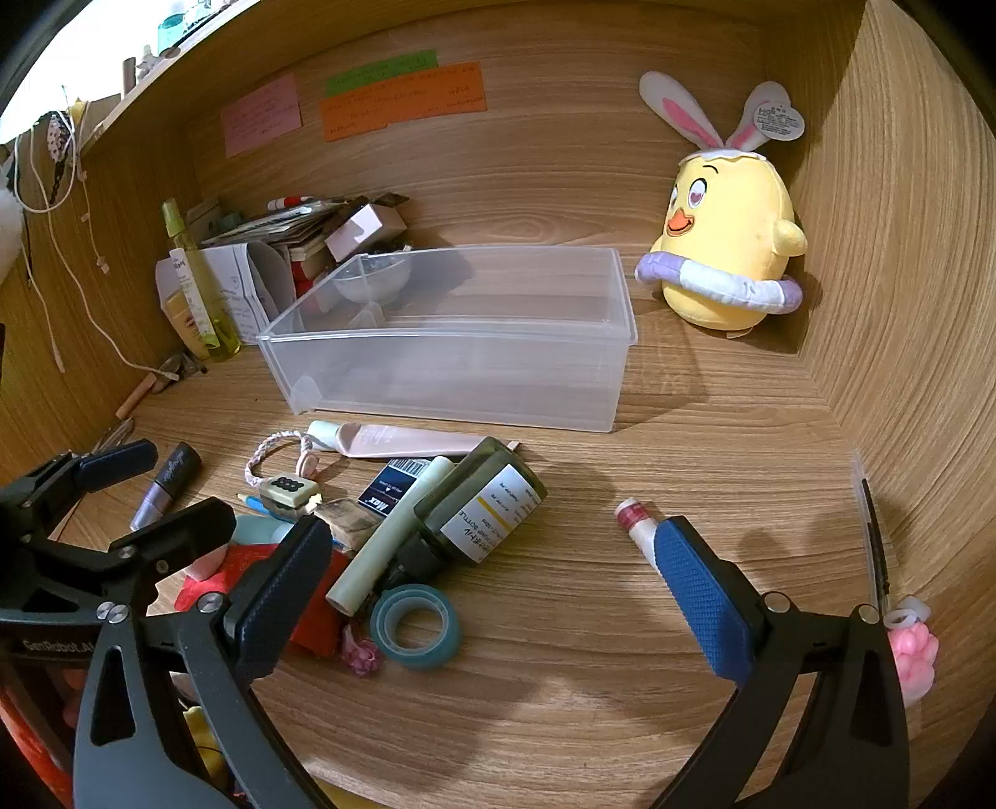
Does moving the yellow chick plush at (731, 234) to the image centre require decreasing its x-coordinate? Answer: yes
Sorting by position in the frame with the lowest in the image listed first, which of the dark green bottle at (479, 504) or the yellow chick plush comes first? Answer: the dark green bottle
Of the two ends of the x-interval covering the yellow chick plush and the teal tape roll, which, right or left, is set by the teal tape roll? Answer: left
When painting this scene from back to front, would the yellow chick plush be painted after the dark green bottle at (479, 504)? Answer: no
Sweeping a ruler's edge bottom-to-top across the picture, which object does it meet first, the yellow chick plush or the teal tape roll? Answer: the teal tape roll
